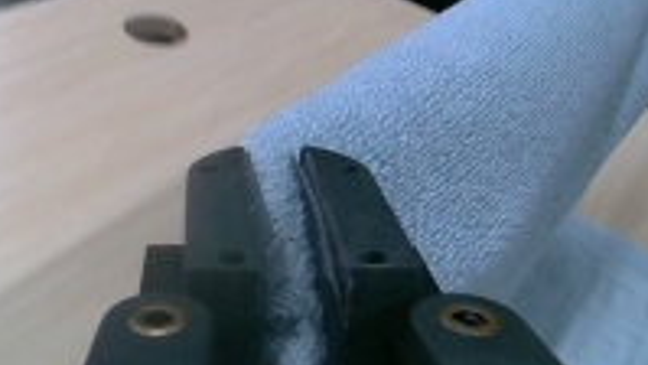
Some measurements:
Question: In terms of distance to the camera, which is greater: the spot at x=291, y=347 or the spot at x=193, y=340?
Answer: the spot at x=291, y=347

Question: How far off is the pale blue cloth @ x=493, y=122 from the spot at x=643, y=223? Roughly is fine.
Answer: 34 cm

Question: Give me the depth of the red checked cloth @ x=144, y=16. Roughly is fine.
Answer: not found

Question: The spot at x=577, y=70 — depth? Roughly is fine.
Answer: 21 cm

